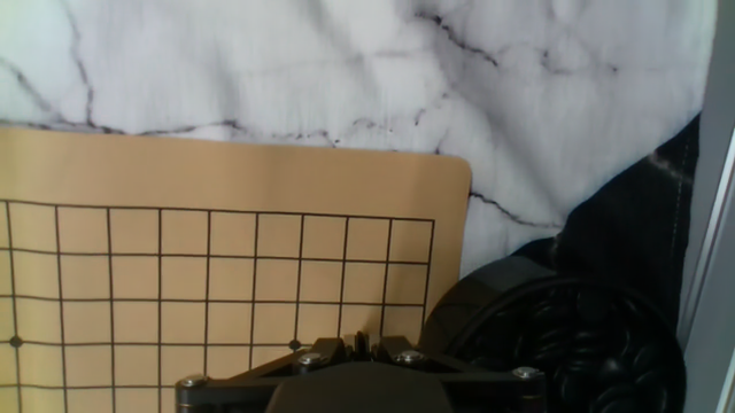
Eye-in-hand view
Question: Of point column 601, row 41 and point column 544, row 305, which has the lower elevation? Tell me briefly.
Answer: The one that's lower is point column 601, row 41.

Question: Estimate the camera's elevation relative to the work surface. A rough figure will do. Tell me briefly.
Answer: The lens's height over the work surface is 255 millimeters.

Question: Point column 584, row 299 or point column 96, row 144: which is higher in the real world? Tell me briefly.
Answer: The one that's higher is point column 584, row 299.

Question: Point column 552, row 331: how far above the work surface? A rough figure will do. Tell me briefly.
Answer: Relative to the work surface, the height of point column 552, row 331 is 39 millimeters.

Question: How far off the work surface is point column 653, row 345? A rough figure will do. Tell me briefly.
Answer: Relative to the work surface, the height of point column 653, row 345 is 43 millimeters.

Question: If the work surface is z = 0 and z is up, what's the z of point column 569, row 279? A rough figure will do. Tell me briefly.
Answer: Relative to the work surface, the height of point column 569, row 279 is 43 millimeters.

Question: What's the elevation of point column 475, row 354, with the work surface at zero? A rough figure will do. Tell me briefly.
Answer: Relative to the work surface, the height of point column 475, row 354 is 38 millimeters.

